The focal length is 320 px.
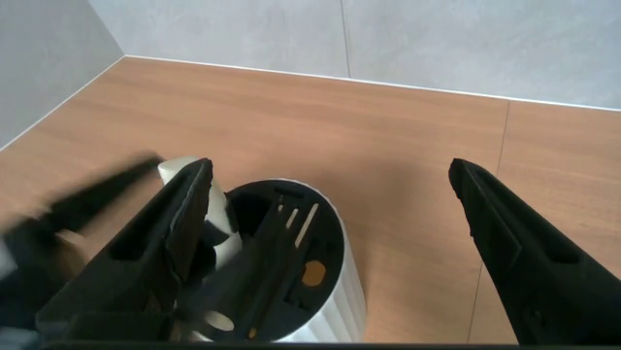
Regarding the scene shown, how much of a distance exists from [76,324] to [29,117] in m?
1.067

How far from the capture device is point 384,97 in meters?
0.634

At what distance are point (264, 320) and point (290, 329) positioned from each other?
0.066 feet

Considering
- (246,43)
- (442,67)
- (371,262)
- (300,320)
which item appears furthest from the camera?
(246,43)

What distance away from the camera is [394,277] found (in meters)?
0.421

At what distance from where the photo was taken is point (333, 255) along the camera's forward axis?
248 millimetres

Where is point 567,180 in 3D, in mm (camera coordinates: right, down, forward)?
(378, 8, 459)

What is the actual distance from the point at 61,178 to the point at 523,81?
3.156ft

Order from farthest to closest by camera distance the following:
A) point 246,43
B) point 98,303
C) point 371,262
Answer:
point 246,43 > point 371,262 > point 98,303

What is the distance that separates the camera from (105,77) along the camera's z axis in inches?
37.83

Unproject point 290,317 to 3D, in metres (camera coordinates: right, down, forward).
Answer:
(-0.013, 0.101, 0.224)

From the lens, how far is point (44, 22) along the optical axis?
816 mm

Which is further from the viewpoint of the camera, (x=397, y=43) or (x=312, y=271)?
(x=397, y=43)

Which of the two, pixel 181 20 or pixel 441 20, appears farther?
pixel 181 20

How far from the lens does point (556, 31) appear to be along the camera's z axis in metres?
0.447

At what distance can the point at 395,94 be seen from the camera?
63.3cm

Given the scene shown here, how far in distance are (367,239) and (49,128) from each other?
0.950 m

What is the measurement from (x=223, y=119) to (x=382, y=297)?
0.523 meters

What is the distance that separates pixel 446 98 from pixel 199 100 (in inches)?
22.86

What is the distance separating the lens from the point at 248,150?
0.645 meters

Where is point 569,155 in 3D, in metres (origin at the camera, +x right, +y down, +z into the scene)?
(0.399, -0.030, 0.481)

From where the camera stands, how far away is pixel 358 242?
1.520ft

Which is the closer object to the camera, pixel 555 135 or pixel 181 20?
pixel 555 135
